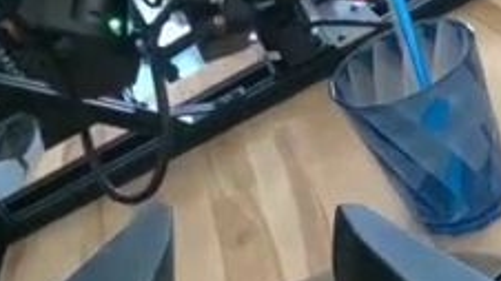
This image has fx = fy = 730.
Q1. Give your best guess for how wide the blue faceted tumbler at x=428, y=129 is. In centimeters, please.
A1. 7.2 cm

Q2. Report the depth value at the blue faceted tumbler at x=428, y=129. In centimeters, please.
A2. 40.6 cm

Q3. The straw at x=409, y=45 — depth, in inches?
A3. 16.7 in

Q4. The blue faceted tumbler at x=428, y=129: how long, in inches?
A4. 5.0 in

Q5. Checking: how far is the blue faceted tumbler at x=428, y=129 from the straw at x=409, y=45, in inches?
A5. 2.1 in

